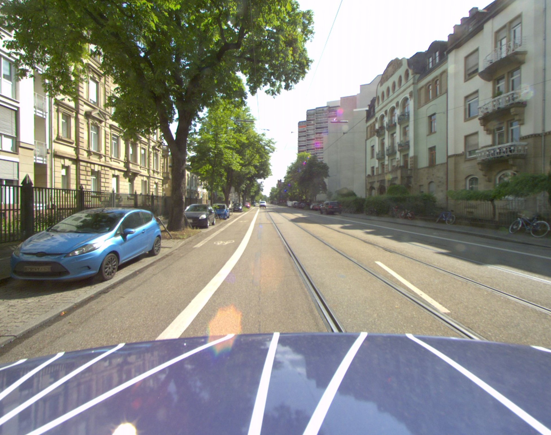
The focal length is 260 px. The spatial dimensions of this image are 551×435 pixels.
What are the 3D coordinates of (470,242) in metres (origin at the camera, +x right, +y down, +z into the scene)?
(8.23, 1.01, 10.91)

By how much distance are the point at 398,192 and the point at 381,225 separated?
944 cm

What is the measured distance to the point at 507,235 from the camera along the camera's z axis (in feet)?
39.7

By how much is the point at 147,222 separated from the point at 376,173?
122ft

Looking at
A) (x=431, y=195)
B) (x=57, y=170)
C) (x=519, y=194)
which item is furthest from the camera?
(x=431, y=195)

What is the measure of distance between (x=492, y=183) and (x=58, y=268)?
25.6 meters

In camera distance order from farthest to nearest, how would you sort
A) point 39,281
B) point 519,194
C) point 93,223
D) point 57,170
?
1. point 57,170
2. point 519,194
3. point 93,223
4. point 39,281

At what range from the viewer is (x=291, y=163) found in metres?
74.9

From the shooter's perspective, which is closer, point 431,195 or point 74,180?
point 74,180

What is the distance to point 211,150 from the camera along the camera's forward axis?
1919 cm

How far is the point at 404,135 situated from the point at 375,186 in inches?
299

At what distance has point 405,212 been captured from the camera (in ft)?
69.9

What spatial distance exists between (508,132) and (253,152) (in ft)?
69.1

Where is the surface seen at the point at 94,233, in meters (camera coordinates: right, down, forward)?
(-4.37, 0.37, 6.30)

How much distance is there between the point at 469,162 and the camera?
22.2 metres

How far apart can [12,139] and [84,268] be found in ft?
51.9

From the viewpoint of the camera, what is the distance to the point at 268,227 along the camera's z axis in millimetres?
16683

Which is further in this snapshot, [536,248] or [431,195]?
[431,195]

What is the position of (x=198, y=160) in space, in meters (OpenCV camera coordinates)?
(-6.13, -4.54, 20.28)

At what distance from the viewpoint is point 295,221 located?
21.1m

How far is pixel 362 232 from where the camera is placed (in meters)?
13.5

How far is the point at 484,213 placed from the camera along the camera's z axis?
66.8 feet

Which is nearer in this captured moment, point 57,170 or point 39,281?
point 39,281
